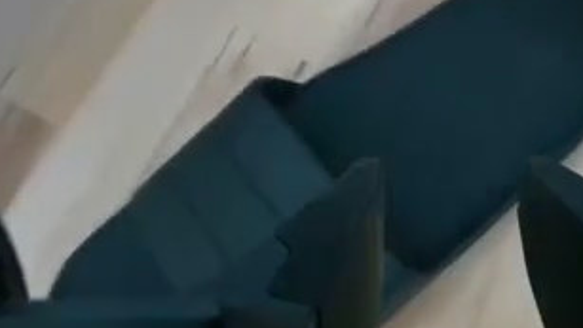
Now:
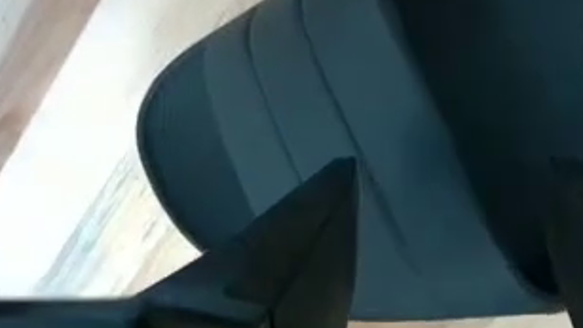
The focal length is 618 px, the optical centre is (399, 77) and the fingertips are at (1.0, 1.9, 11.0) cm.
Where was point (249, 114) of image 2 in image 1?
[181, 230]
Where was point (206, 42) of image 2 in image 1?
[129, 205]
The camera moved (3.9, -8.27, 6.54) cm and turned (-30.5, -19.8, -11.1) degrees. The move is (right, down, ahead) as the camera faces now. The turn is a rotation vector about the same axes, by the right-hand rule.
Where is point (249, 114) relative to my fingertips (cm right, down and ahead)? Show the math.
Same point in image 1: (181, 230)
Lens distortion: small
Without the rotation = (181, 230) rotated by (30.5, 19.8, 11.1) degrees = (412, -131)
Shift in y = -131 - 114 = -245 px
Pixels from centre = -131 - 77 = -208 px
Depth = (focal length × move down - pixels from centre × move ahead) / shift = (618 × (-8.27) - (-208) × 6.54) / (-245) = (-5110.86 - (-1360.32)) / (-245) = -3750.54 / (-245) = 15.3 cm
Right of the camera = (x - centre x) × depth / focal length = (249 - 399) × 15.3 / 618 = -3.7 cm
Down from the camera = (y - centre y) × depth / focal length = (114 - 77) × 15.3 / 618 = 0.9 cm
Offset = (right, down, depth) - fingertips = (-3.7, 0.9, 15.3) - (1.0, 1.9, 11.0) = (-4.7, -1.0, 4.3) cm
If I closed now, would that point be between the fingertips? no
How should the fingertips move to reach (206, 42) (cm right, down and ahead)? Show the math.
Same point in image 1: (129, 205)
Lens distortion: small
Without the rotation = (129, 205) rotated by (30.5, 19.8, 11.1) degrees = (368, -165)
Shift in y = -165 - 42 = -207 px
Pixels from centre = -165 - 77 = -242 px
Depth = (focal length × move down - pixels from centre × move ahead) / shift = (618 × (-8.27) - (-242) × 6.54) / (-207) = (-5110.86 - (-1582.68)) / (-207) = -3528.18 / (-207) = 17.0 cm
Right of the camera = (x - centre x) × depth / focal length = (206 - 399) × 17.0 / 618 = -5.3 cm
Down from the camera = (y - centre y) × depth / focal length = (42 - 77) × 17.0 / 618 = -1.0 cm
Offset = (right, down, depth) - fingertips = (-5.3, -1.0, 17.0) - (1.0, 1.9, 11.0) = (-6.3, -2.9, 6.0) cm
If I closed now, would that point be between the fingertips? no
